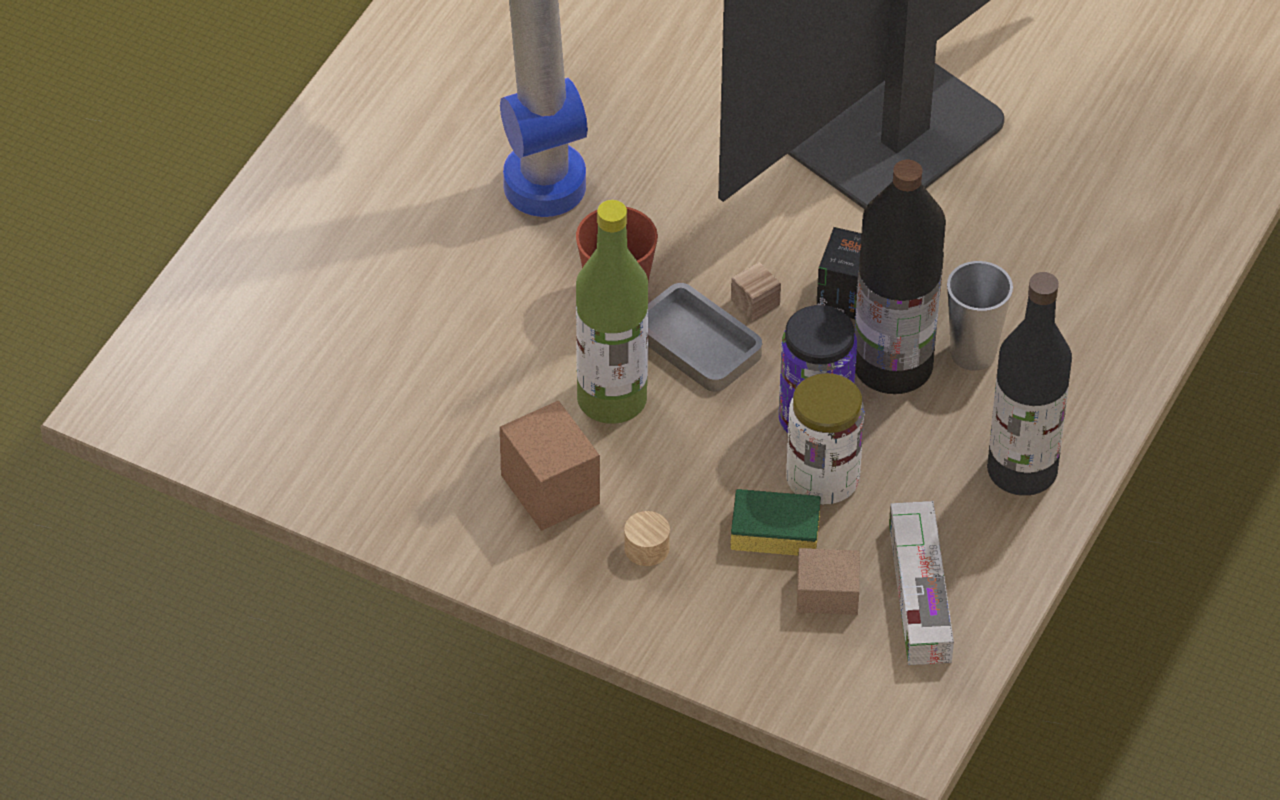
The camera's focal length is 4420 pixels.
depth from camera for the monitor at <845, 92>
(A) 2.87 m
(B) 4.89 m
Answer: (B)
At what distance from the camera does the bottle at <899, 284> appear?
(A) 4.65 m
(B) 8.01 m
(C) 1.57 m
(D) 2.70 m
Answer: (A)
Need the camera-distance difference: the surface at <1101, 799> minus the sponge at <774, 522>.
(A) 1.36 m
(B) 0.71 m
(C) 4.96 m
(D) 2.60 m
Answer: (B)
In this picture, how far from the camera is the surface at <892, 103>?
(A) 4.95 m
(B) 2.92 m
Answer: (A)
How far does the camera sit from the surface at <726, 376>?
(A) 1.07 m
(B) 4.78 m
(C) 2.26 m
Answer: (B)
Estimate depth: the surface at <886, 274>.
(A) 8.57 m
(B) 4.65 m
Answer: (B)
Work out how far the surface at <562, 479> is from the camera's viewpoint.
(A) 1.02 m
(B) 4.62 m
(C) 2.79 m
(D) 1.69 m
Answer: (B)
